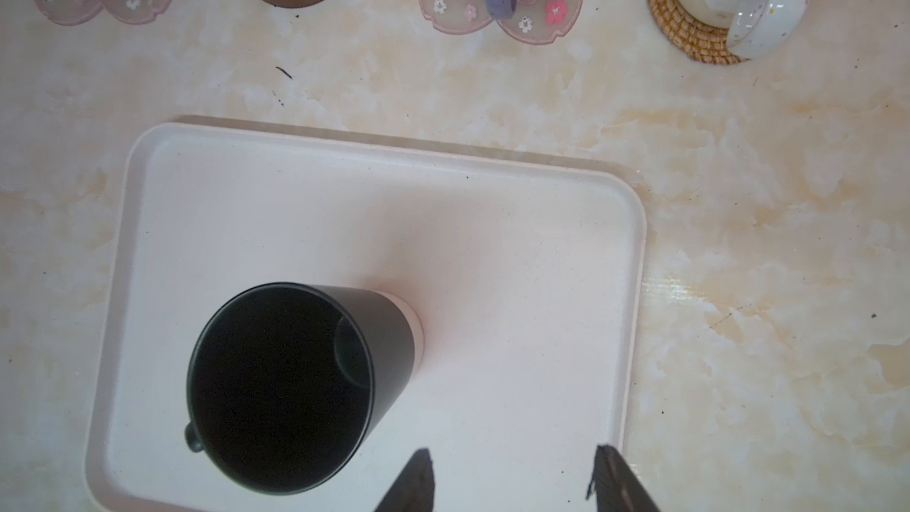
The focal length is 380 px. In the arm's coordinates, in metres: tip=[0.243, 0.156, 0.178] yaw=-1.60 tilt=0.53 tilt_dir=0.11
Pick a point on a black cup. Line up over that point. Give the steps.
Black cup: pixel (274, 429)
Where the gripper would land: (531, 354)
Error right in the picture: about -0.131 m
Error up in the picture: about -0.026 m
Picture right, in the arm's axes = (cos(yaw), sin(yaw)) = (cos(-1.60), sin(-1.60)) = (-0.029, -1.000)
Picture up, in the arm's axes = (-sin(yaw), cos(yaw)) = (1.000, -0.029)
Move = error right * picture right + error up * picture up = -0.131 * (-0.029, -1.000) + (-0.026) * (1.000, -0.029) = (-0.022, 0.132) m
New position = tip + move = (0.243, 0.156) + (-0.022, 0.132) = (0.221, 0.288) m
Length of the move = sqrt((-0.022)^2 + 0.132^2) = 0.134 m
Lined up to begin with (within 0.02 m)? 0.134 >= 0.02, so no
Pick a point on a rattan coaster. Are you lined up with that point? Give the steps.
Rattan coaster: pixel (700, 38)
Where the gripper would land: (531, 354)
Error right in the picture: about 0.113 m
Error up in the picture: about 0.200 m
Picture right, in the arm's axes = (cos(yaw), sin(yaw)) = (cos(-1.60), sin(-1.60)) = (-0.029, -1.000)
Picture up, in the arm's axes = (-sin(yaw), cos(yaw)) = (1.000, -0.029)
Move = error right * picture right + error up * picture up = 0.113 * (-0.029, -1.000) + 0.200 * (1.000, -0.029) = (0.197, -0.119) m
New position = tip + move = (0.243, 0.156) + (0.197, -0.119) = (0.440, 0.037) m
Length of the move = sqrt(0.197^2 + (-0.119)^2) = 0.230 m
Lined up (within 0.02 m)? 0.230 >= 0.02, so no
